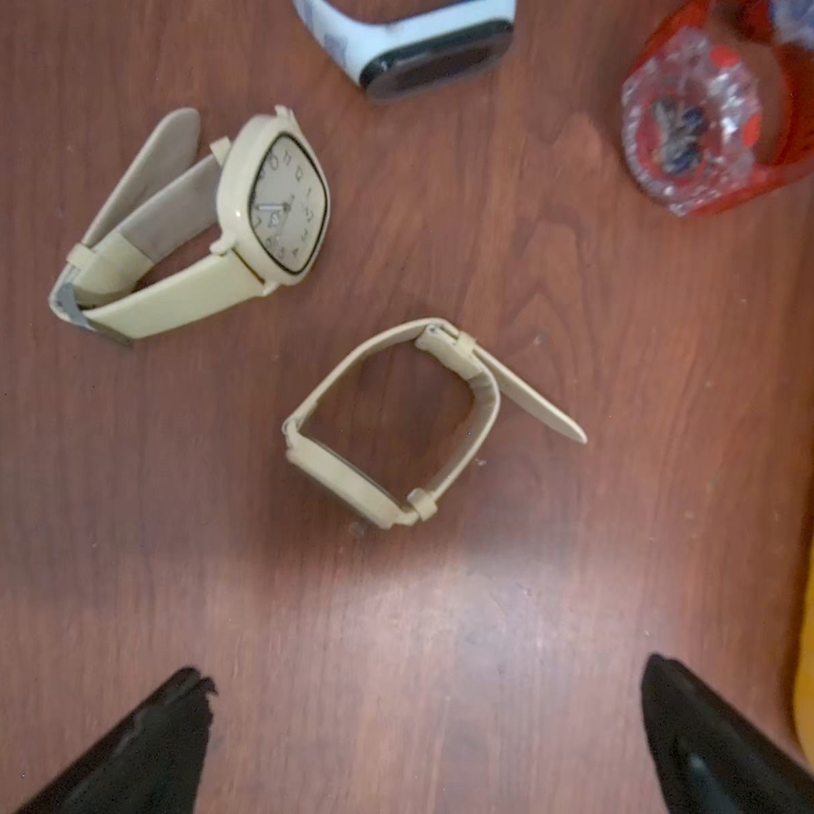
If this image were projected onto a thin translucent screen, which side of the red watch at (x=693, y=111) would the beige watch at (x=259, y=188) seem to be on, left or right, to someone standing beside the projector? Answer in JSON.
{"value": "left"}
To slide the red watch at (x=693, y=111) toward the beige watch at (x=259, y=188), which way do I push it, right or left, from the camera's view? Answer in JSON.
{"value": "left"}
